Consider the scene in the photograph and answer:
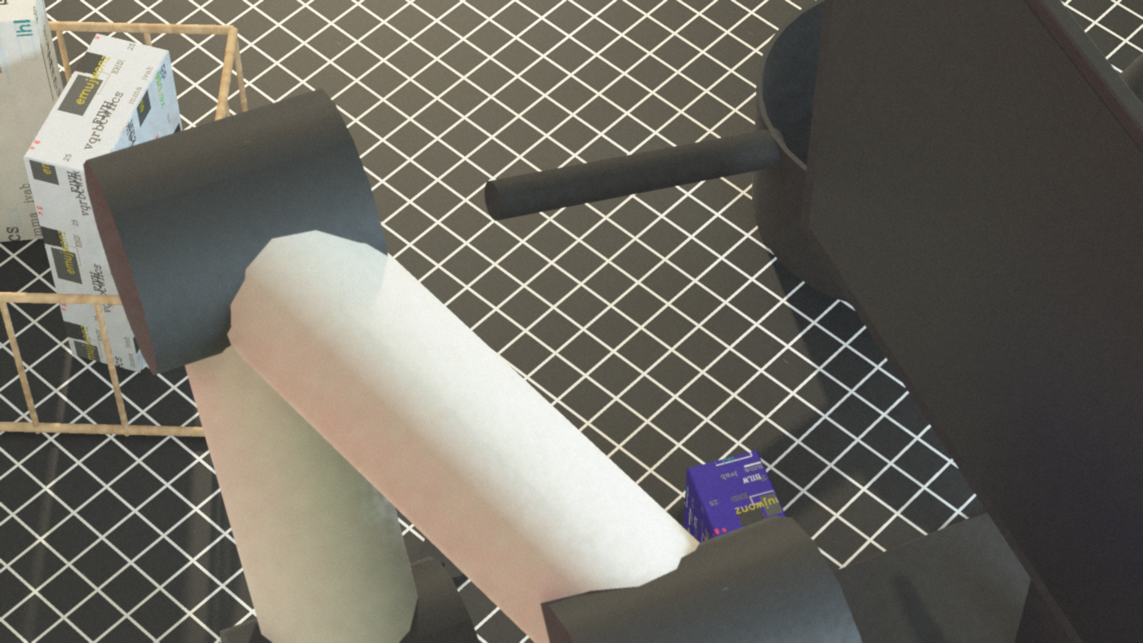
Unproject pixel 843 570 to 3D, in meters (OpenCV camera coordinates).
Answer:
(0.142, 0.130, 1.380)

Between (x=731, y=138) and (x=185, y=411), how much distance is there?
336 mm

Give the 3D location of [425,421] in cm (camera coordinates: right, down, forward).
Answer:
(-5.6, 3.9, 101.7)

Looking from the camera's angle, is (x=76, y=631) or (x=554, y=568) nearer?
(x=554, y=568)

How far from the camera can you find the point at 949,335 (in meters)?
1.260

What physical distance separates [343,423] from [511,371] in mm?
70

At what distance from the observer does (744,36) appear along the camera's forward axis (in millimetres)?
1630

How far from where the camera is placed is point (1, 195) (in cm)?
149.6

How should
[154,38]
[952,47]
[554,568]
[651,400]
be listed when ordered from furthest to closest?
1. [154,38]
2. [651,400]
3. [952,47]
4. [554,568]

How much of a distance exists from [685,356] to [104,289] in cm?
32.3

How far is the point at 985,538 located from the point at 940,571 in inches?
1.28

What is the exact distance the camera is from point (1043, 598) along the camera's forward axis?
4.136 feet

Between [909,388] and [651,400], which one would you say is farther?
[651,400]

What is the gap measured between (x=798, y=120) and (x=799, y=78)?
0.037 metres

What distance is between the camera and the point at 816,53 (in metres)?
1.547

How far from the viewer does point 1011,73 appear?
3.623ft

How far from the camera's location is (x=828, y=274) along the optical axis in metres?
1.490

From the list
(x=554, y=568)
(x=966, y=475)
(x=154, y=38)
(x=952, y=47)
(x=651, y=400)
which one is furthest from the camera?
(x=154, y=38)

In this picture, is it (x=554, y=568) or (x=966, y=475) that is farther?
(x=966, y=475)

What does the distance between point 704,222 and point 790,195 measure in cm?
8.6

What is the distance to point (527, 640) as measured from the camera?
1365 millimetres

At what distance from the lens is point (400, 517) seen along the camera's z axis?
4.632ft

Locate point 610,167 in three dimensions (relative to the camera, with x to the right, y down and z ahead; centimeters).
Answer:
(2.1, -8.3, 141.4)
